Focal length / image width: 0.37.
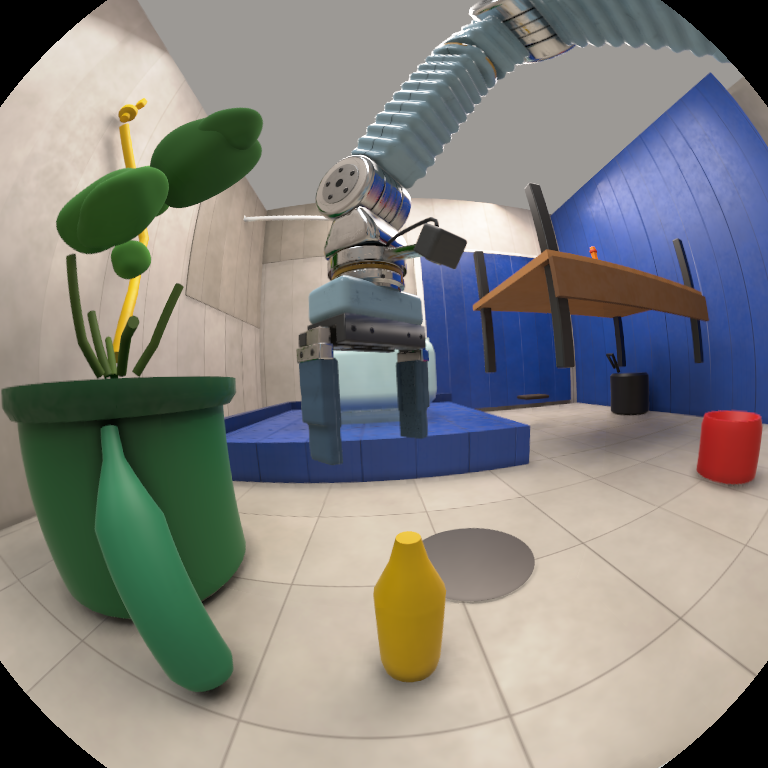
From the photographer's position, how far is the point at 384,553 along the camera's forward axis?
536 millimetres

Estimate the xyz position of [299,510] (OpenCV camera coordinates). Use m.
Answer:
(-0.249, 0.372, 0.759)

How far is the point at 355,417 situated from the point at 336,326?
48.30 inches

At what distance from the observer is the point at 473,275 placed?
8.654 feet

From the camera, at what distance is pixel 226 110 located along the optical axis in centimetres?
32.1

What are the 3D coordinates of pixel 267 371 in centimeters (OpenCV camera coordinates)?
(-114.0, -12.2, 263.4)

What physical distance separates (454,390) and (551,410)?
97.9 cm

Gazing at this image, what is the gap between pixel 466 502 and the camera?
2.497 feet

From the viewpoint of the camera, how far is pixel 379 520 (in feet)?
2.281

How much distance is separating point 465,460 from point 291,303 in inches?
90.34

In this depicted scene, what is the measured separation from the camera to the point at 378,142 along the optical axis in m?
0.190

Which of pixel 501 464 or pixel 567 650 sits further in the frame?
pixel 501 464

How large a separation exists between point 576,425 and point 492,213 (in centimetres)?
247.3

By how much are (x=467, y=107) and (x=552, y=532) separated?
766mm

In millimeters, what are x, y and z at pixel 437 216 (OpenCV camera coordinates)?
(575, -1800, 2669)

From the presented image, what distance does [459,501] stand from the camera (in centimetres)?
77.4

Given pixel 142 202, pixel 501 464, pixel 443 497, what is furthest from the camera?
pixel 501 464

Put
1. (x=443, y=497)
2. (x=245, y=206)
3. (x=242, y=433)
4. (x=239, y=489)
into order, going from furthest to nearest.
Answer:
(x=245, y=206) → (x=242, y=433) → (x=239, y=489) → (x=443, y=497)

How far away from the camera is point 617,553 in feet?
1.188

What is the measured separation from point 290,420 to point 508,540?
4.540 ft

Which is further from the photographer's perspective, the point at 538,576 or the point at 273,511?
the point at 273,511

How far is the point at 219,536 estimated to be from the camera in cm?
39.3
